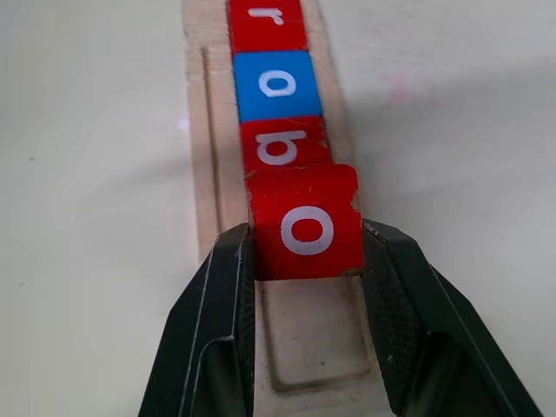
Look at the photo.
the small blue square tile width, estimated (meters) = 0.032
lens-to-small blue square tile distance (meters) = 0.136
